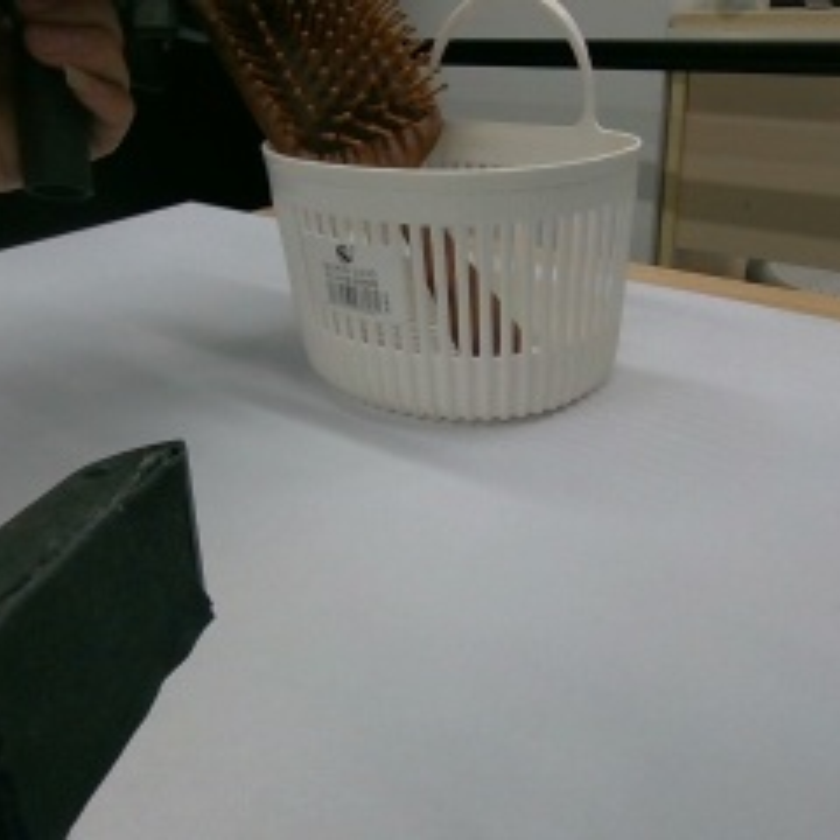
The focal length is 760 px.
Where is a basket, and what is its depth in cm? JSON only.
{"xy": [456, 257], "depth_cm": 27.1}
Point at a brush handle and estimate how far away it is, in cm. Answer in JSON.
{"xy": [50, 113], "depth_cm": 28.6}
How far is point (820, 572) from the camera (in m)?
0.226
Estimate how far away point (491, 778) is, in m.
0.168
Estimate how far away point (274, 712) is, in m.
0.185
